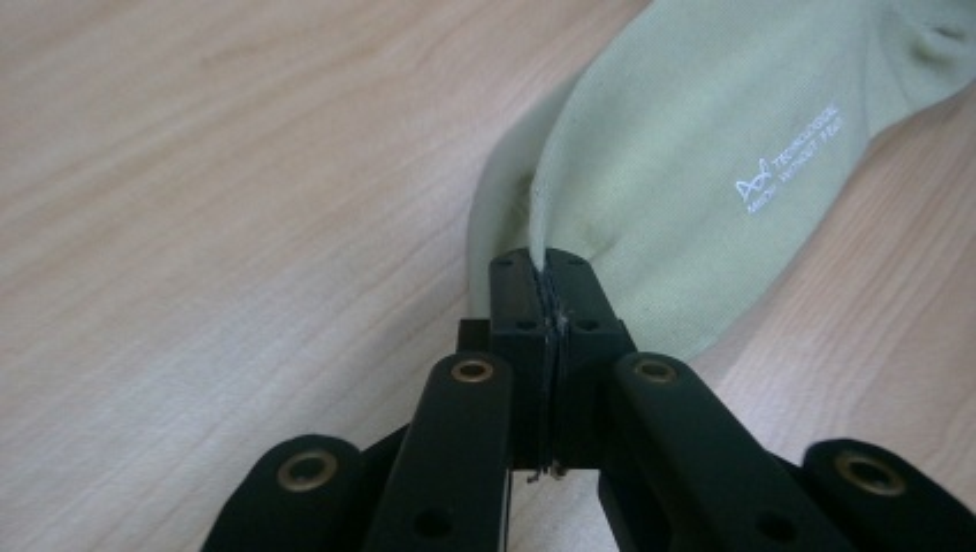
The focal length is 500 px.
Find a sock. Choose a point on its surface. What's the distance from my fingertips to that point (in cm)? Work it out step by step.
Where the fingertips would meet: pixel (530, 309), depth ≈ 11.4 cm
Sock: pixel (668, 173), depth ≈ 11.6 cm
Forward = object depth − fingertip depth = 11.6 − 11.4 = 0.2 cm
Right of the fingertips ≈ 3.2 cm
Down from the fingertips ≈ -3.1 cm
Total distance = √(forward² + right² + down²) = √(0.2² + 3.2² + (-3.1)²) = 4.5 cm
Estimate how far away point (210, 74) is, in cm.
16.4
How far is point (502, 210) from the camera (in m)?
0.125
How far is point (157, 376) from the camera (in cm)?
12.9
